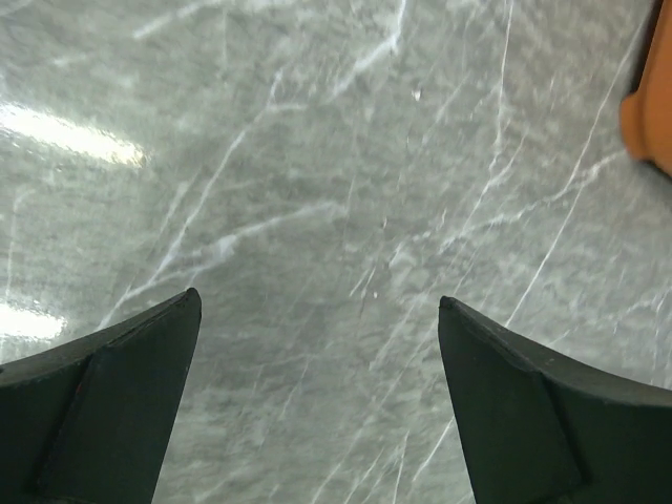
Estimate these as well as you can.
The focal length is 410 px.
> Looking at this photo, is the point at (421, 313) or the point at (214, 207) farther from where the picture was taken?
the point at (421, 313)
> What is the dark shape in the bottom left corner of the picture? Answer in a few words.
A dark gripper finger
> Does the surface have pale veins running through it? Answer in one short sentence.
Yes, pale veins run across the grey surface.
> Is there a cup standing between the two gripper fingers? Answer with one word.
No
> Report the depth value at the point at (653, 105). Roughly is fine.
0.40 m
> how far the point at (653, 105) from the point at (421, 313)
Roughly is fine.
0.31 m
